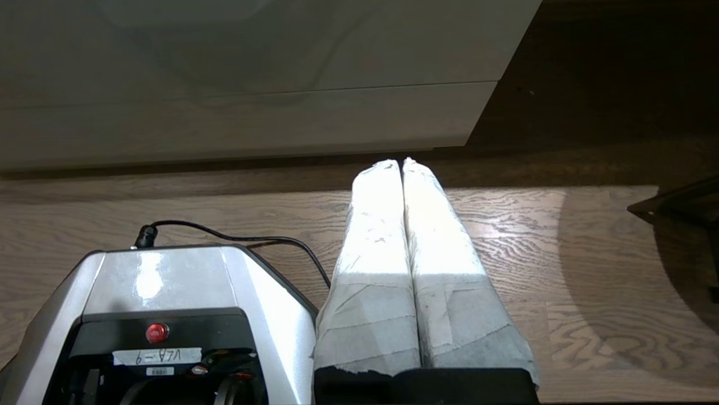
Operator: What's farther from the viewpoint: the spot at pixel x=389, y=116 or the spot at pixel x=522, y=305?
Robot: Probably the spot at pixel x=522, y=305.
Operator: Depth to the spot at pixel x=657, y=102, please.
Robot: The camera is 881 mm from the spot at pixel x=657, y=102.
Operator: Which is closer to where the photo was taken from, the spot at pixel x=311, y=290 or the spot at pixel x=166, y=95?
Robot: Pretty sure it's the spot at pixel x=166, y=95.
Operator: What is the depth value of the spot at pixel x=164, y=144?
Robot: The spot at pixel x=164, y=144 sits about 756 mm away.
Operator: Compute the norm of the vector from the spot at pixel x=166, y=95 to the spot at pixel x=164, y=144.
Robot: I get 189 mm.
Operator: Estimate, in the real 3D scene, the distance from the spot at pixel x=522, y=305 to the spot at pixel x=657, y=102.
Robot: They're about 548 mm apart.
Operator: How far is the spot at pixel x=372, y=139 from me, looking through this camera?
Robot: 789 mm or so.
